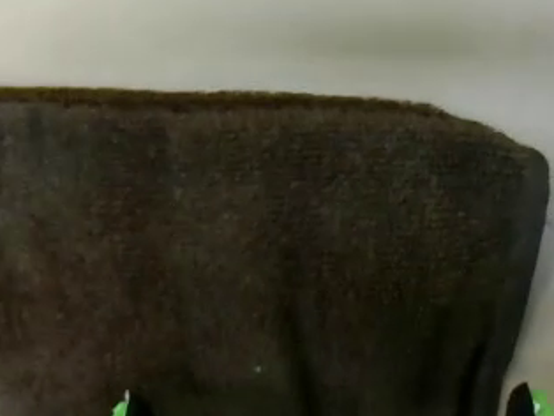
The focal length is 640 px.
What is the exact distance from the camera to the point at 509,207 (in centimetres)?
14.8

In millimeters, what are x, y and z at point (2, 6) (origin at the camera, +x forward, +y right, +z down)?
(169, -79, -58)

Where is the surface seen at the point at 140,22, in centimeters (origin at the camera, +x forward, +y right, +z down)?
(16.4, -3.6, -4.9)

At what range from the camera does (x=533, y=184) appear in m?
0.147

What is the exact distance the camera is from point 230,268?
0.529ft

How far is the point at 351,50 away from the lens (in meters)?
0.157

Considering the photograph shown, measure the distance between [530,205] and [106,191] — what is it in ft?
0.349

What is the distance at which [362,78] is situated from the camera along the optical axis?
6.22 inches

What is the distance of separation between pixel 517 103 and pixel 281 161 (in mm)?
61

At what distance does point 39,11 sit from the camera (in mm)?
167

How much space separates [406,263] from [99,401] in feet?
0.307

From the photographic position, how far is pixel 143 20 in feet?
0.537

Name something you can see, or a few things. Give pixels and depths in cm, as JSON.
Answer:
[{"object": "brown cloth", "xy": [219, 314], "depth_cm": 16.3}]

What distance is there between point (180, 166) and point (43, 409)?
85mm

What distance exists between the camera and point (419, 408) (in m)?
0.159
